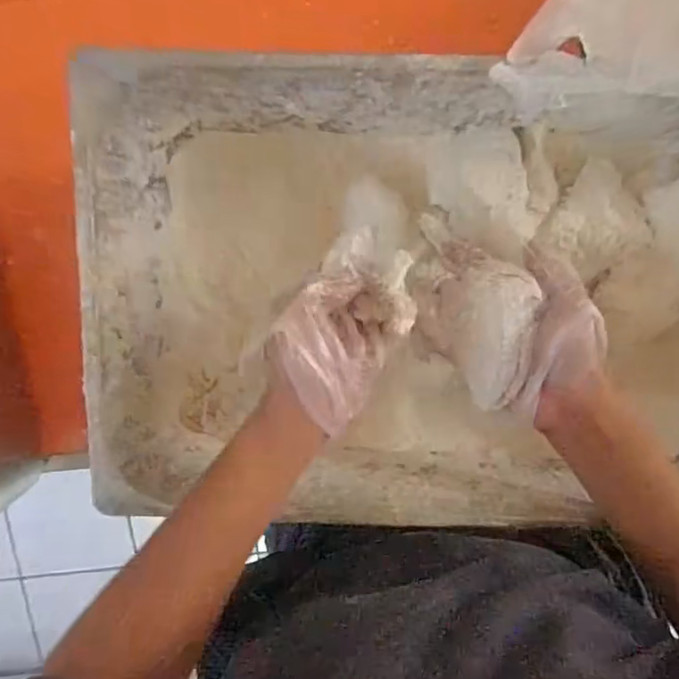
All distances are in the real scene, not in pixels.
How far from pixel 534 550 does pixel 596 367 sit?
133 mm

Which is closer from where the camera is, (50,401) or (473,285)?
(473,285)

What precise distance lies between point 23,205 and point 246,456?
1.261 feet

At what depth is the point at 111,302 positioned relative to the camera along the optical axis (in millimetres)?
443

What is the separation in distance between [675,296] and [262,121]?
0.366m

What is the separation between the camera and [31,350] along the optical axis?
0.601 m

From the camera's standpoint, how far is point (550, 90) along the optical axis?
14.72 inches

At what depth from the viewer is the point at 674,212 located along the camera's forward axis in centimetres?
45.4

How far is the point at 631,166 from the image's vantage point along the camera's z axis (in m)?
0.515

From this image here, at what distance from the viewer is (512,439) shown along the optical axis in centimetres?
52.8

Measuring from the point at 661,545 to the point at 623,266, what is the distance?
0.224 metres

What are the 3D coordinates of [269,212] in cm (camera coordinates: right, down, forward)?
(-6.0, -11.0, 53.8)

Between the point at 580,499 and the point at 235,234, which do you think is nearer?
the point at 580,499

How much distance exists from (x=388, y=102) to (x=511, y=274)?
0.155m

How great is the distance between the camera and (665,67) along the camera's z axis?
1.123ft

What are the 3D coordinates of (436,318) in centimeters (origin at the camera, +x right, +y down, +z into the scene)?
(7.3, -1.4, 43.7)

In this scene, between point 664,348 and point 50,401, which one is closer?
point 664,348

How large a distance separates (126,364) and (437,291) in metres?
0.242

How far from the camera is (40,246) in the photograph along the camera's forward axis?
607 mm

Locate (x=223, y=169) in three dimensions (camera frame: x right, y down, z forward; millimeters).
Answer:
(-97, -143, 528)

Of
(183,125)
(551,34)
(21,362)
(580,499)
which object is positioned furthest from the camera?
(21,362)

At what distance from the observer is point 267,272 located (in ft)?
1.798

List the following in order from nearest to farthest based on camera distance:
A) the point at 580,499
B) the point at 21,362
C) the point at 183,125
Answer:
the point at 580,499
the point at 183,125
the point at 21,362
